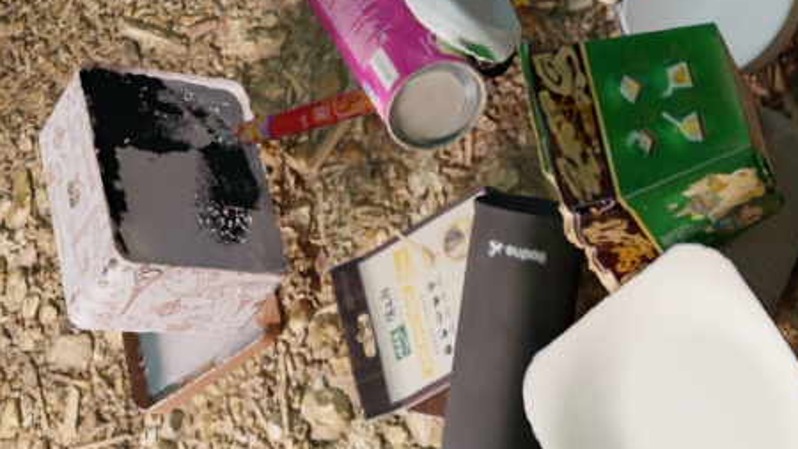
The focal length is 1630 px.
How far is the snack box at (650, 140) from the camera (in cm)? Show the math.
Opposite edges: (523, 43), (620, 285)
Real span ~ 13.7 cm
Apparent span = sqrt((620 - 523)**2 + (285 - 43)**2) = 261 px
Distance = focal length * real span / apparent span = 1630 * 13.7 / 261 = 85.6 cm
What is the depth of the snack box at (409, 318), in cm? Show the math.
Opposite edges: (484, 190), (437, 414)
Real span ~ 14.6 cm
Apparent span = sqrt((484 - 437)**2 + (414 - 190)**2) = 229 px
Distance = focal length * real span / apparent span = 1630 * 14.6 / 229 = 103.9 cm
